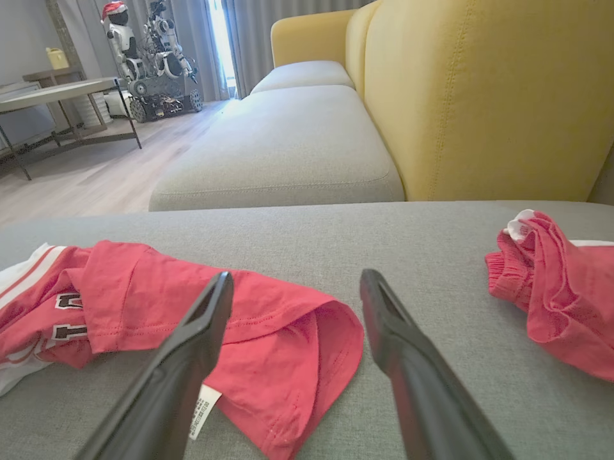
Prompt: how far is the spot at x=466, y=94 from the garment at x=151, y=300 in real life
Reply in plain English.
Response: Around 524 mm.

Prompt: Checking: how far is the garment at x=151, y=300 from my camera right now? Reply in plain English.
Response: 241 mm or so.

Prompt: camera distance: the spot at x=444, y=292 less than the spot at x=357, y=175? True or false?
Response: True

